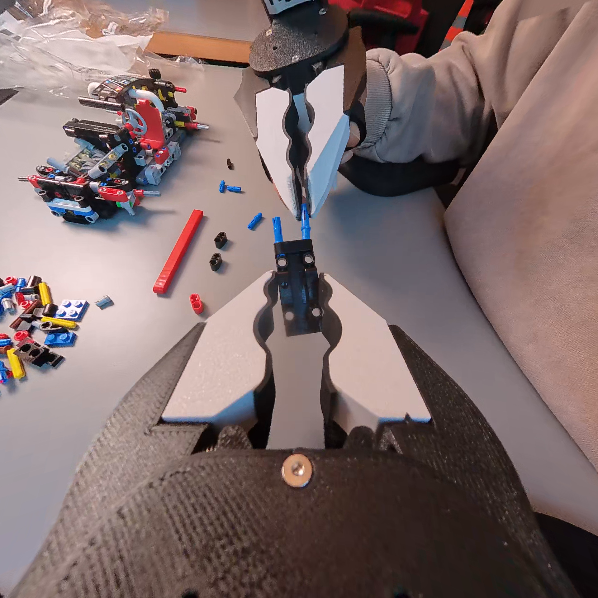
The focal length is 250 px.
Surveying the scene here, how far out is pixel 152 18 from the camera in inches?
16.87

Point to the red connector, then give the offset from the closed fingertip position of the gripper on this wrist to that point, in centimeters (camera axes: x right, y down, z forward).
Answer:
(196, 303), offset (-8.2, 1.8, 4.7)

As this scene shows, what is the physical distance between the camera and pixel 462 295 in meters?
0.239

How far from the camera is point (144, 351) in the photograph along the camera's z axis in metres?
0.182

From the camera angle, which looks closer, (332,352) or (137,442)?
(137,442)

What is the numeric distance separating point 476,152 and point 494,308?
0.244m

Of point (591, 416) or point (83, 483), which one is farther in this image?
point (591, 416)

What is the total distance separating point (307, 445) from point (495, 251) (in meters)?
0.221

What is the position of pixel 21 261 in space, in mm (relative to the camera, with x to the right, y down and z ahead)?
(-235, -32, 212)

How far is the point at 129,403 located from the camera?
0.066 metres

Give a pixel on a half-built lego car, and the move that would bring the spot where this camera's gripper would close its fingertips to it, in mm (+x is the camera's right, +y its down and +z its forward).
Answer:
[113,155], offset (-182, -126, 93)

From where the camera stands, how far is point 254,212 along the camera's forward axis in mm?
276

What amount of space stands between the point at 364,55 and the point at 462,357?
0.226 m

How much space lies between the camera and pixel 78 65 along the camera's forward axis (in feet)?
1.048

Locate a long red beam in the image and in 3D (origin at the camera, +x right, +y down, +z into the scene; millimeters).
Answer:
[177,252], at (-108, -42, 225)

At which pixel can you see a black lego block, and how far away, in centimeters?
[296,281], 14.6 centimeters

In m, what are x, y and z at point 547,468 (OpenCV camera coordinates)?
(0.163, 0.111, 0.164)

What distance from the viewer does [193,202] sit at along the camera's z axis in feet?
0.901

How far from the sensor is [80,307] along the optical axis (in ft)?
0.628

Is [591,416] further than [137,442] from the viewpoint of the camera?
Yes

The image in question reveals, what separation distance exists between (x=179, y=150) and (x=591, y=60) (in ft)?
1.232
